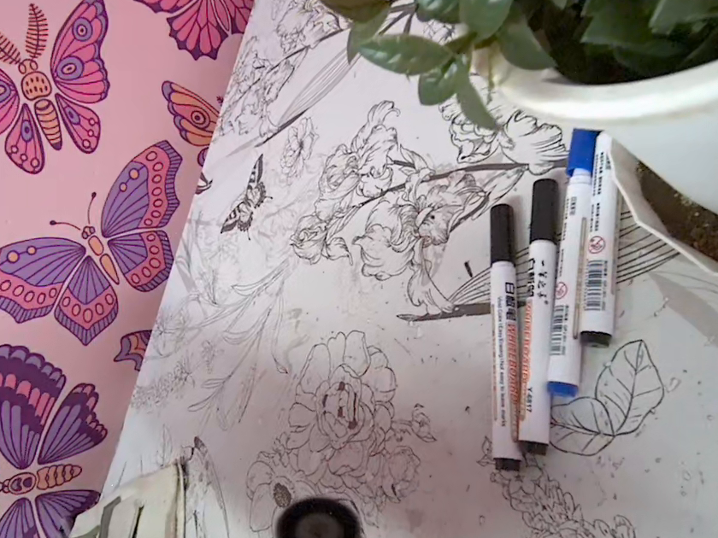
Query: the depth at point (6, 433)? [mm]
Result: 656
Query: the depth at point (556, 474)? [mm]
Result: 287
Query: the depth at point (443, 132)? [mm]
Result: 410
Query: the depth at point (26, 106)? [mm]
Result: 630
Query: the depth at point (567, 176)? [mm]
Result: 328
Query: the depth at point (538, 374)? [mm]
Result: 294
